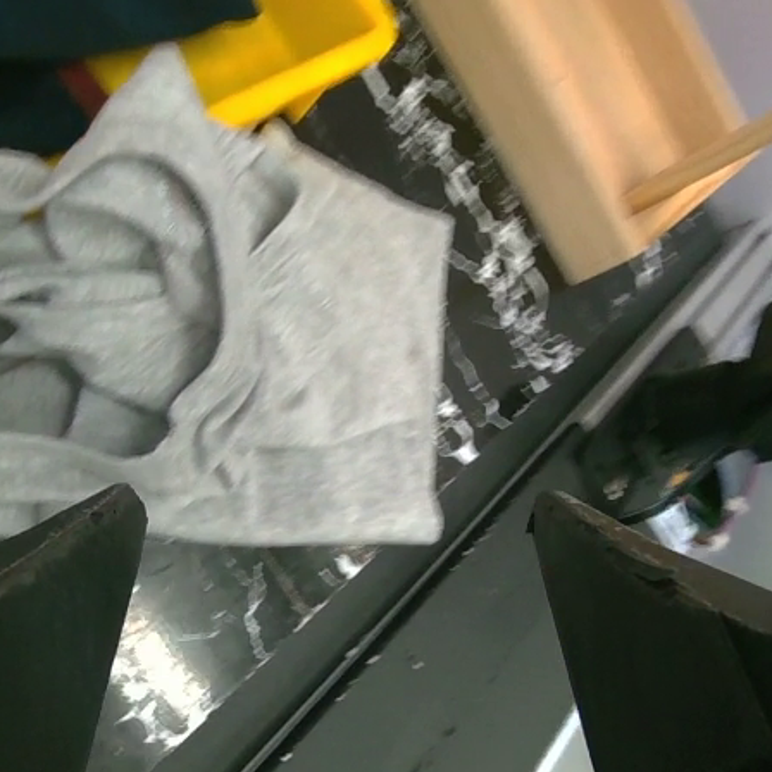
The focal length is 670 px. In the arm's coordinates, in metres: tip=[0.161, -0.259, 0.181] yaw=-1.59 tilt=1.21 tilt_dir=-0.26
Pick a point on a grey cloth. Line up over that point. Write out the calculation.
Grey cloth: at (200, 311)
Spot straight below the gripper: (135, 556)
Offset right in the image ~ -0.002 m
Offset up in the image ~ 0.087 m
Image right, in the arm's axes = (cos(yaw), sin(yaw)) = (cos(-1.59), sin(-1.59)) = (-0.019, -1.000)
Image up, in the arm's axes = (-sin(yaw), cos(yaw)) = (1.000, -0.019)
Move = offset right * image right + offset up * image up = -0.002 * (-0.019, -1.000) + 0.087 * (1.000, -0.019) = (0.087, 0.000) m
Goal = tip + move = (0.161, -0.259) + (0.087, 0.000) = (0.248, -0.259) m
Distance to move = sqrt(0.087**2 + 0.000**2) = 0.087 m
Lined up before moving (within 0.02 m)? 0.087 >= 0.02, so no
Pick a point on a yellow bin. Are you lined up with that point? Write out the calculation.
Yellow bin: at (257, 87)
Spot straight below the gripper: (135, 556)
Offset right in the image ~ 0.016 m
Offset up in the image ~ 0.200 m
Image right, in the arm's axes = (cos(yaw), sin(yaw)) = (cos(-1.59), sin(-1.59)) = (-0.019, -1.000)
Image up, in the arm's axes = (-sin(yaw), cos(yaw)) = (1.000, -0.019)
Move = offset right * image right + offset up * image up = 0.016 * (-0.019, -1.000) + 0.200 * (1.000, -0.019) = (0.200, -0.020) m
Goal = tip + move = (0.161, -0.259) + (0.200, -0.020) = (0.361, -0.279) m
Distance to move = sqrt(0.200**2 + (-0.020)**2) = 0.201 m
Lined up (within 0.02 m)? 0.201 >= 0.02, so no
